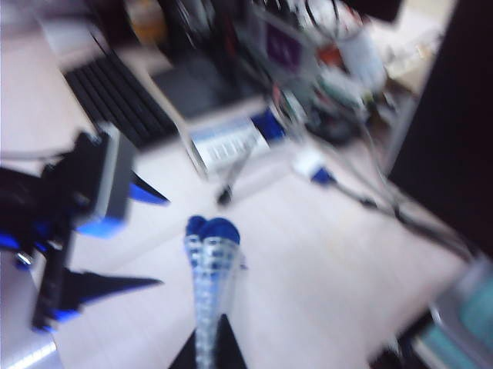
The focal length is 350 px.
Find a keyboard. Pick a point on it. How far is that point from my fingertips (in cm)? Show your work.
Where the fingertips would meet: pixel (218, 319), depth ≈ 9.6 cm
Keyboard: pixel (110, 94), depth ≈ 78.5 cm
Ahead = object depth - fingertip depth = 78.5 - 9.6 = 68.9 cm
Right of the fingertips ≈ -30.4 cm
Down from the fingertips ≈ -23.6 cm
Straight-line distance = √(ahead² + right² + down²) = √(68.9² + (-30.4)² + (-23.6)²) = 78.9 cm
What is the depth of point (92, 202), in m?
0.222
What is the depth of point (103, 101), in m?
0.773
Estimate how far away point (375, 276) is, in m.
0.531
